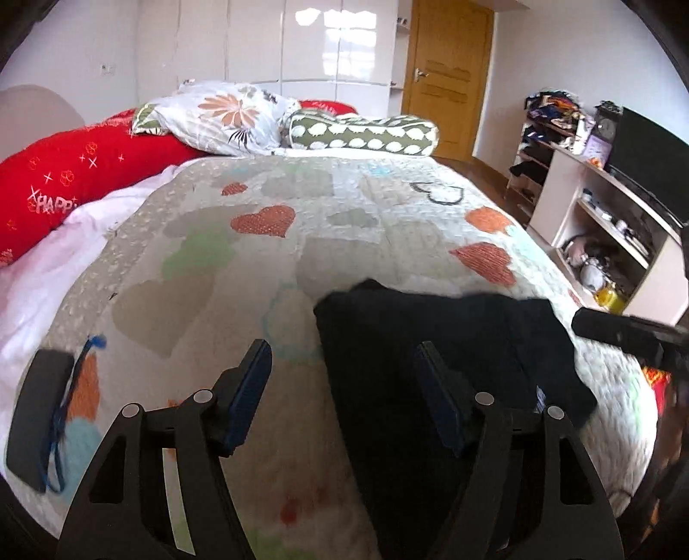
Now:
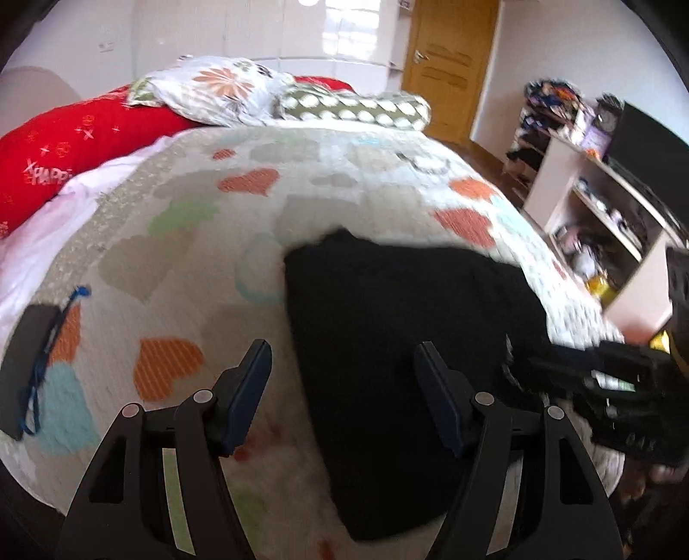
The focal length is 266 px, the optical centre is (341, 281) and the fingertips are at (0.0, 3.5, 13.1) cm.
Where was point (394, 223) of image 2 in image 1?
[416, 265]
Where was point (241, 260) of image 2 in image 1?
[266, 313]
